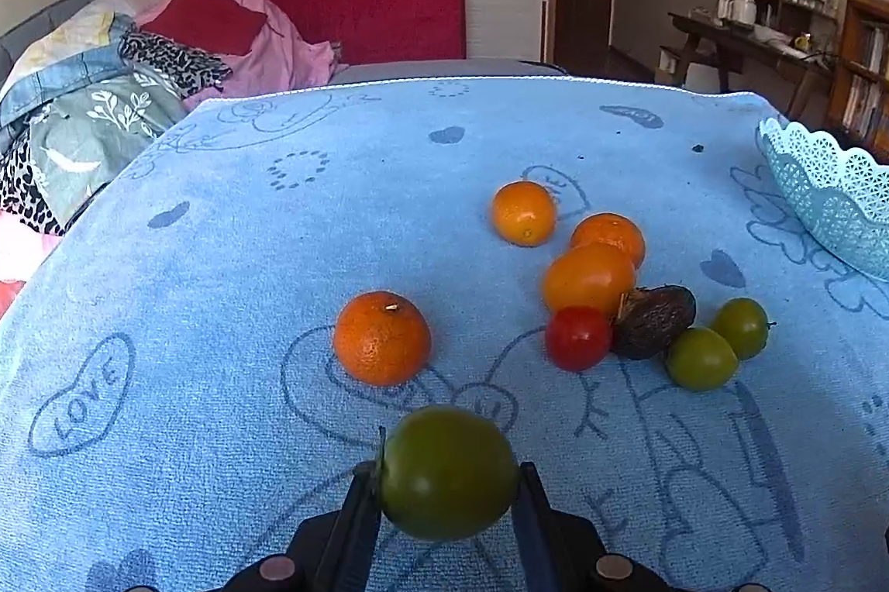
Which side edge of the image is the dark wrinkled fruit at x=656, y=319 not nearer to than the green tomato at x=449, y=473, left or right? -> left
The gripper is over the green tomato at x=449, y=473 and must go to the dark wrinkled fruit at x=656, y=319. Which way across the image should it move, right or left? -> right
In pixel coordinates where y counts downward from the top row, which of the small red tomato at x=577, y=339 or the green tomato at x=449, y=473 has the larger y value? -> the green tomato
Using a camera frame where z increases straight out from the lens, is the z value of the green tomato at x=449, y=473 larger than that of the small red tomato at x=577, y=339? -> no
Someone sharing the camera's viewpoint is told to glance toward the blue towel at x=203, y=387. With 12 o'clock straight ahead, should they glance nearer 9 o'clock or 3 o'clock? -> 9 o'clock
